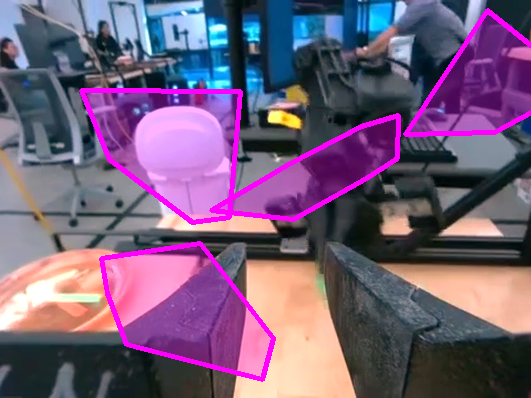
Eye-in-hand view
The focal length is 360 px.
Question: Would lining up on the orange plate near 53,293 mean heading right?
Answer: No.

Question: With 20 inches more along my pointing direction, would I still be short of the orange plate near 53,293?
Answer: No.

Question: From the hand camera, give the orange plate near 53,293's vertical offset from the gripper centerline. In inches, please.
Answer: 6.9 down

